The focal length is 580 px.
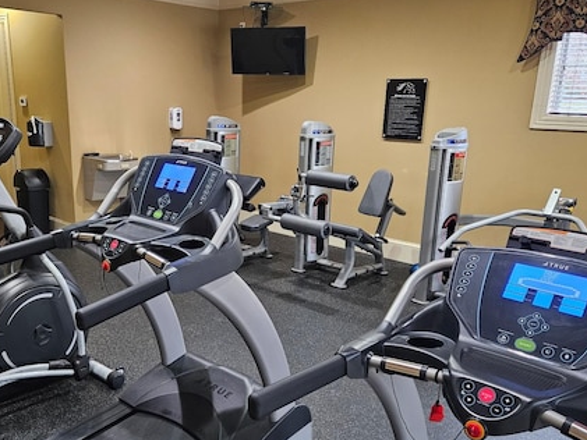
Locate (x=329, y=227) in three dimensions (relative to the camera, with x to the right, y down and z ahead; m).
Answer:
(0.27, 0.06, 4.42)

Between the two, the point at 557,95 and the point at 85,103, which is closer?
the point at 557,95

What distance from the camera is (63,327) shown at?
9.38 ft

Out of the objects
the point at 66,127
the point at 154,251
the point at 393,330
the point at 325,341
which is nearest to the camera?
the point at 393,330

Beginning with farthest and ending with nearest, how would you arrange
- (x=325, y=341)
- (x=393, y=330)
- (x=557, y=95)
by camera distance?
1. (x=557, y=95)
2. (x=325, y=341)
3. (x=393, y=330)

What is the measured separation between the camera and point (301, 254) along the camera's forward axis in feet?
16.8

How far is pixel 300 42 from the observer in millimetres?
5898

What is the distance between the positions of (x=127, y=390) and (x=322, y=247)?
9.82 ft

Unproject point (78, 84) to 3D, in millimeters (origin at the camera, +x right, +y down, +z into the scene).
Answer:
(-2094, -1323, 5591)

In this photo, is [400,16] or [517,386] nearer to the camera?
[517,386]

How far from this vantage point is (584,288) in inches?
53.1

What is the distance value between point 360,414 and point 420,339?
1.55 m

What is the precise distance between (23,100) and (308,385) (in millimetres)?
5839

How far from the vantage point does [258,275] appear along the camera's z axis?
5020mm

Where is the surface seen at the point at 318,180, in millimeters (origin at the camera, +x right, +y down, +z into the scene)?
(190, -306, 4578)

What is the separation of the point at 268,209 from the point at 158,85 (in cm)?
247

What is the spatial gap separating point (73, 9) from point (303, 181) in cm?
278

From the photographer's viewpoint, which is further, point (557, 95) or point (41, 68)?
point (41, 68)

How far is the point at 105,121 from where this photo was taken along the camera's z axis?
587 cm

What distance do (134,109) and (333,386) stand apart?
4.11m

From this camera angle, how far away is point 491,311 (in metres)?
1.41

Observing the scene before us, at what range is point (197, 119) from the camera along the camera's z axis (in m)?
6.73

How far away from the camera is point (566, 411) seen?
1.19 metres
